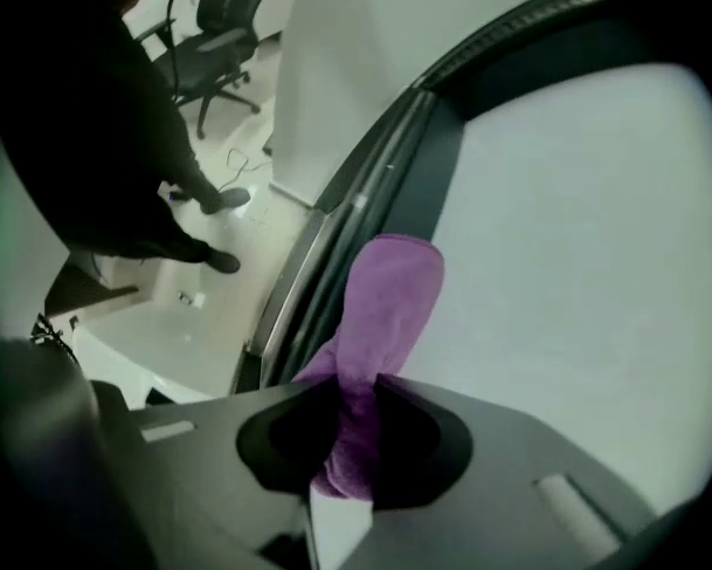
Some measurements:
Which has the lower depth value, the surface at <263, 295> or the surface at <368, 390>?
The surface at <368, 390>
How far from the camera would you say the surface at <216, 213> is (cm)?
Approximately 77.8 centimeters
depth of the surface at <222, 199>
(Unit: cm)
Approximately 78.3 centimeters
How far into the scene is the surface at <277, 268>, counting from the camera (cm)?
Approximately 85.3 centimeters
